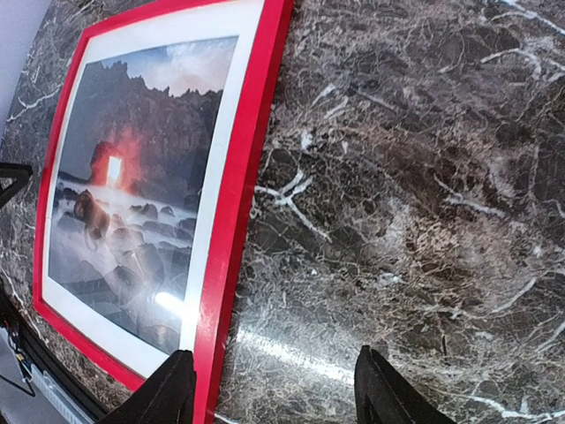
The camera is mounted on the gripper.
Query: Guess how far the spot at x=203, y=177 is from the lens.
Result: Looks like 9.8in.
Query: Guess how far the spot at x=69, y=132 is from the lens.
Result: Looks like 13.3in.
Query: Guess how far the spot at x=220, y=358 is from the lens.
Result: Looks like 9.5in.
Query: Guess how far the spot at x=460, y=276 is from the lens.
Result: Looks like 7.2in.
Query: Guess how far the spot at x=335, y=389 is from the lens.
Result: Looks like 8.2in.
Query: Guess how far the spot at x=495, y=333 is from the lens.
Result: Looks like 6.6in.
